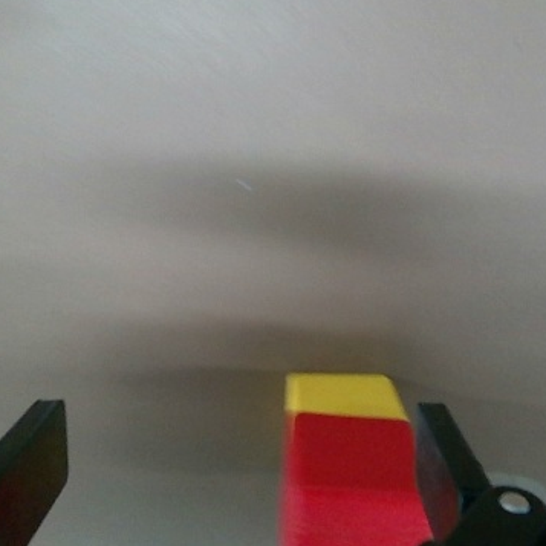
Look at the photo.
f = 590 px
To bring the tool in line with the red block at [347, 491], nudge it right.
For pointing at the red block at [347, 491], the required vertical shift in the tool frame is down.
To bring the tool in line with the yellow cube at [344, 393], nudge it right.
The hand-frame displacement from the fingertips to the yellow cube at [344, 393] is 4.0 centimeters right, 3.9 centimeters down and 10.3 centimeters forward.
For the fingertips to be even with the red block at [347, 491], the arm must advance 4.1 centimeters.
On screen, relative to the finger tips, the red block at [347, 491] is lower.
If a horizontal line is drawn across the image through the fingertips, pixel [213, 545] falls below it.
